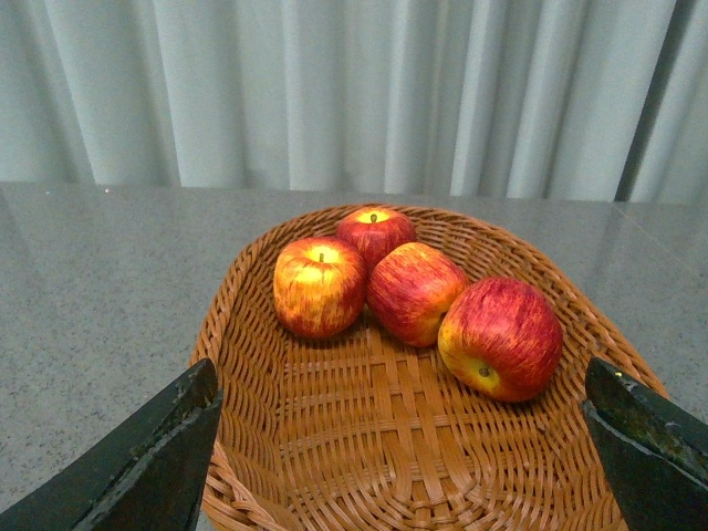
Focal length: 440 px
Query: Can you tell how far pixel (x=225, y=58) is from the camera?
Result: Around 0.594m.
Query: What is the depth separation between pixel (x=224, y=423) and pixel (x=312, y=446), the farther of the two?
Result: Pixel (x=312, y=446) is 0.041m farther back.
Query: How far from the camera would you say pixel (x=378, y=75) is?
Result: Roughly 0.602m.
